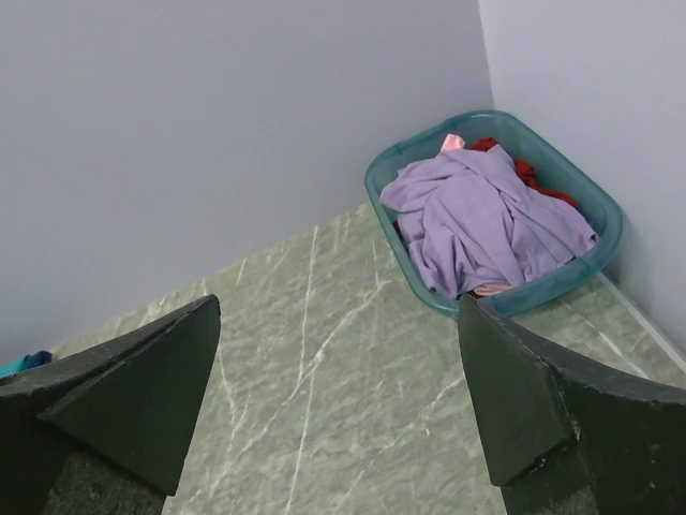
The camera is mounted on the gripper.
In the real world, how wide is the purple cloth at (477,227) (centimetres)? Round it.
~18 centimetres.
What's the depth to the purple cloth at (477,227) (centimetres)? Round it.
~52 centimetres.
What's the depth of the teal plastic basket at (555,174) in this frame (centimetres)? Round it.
~56 centimetres.
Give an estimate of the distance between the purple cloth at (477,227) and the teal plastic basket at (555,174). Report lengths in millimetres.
~144 millimetres.
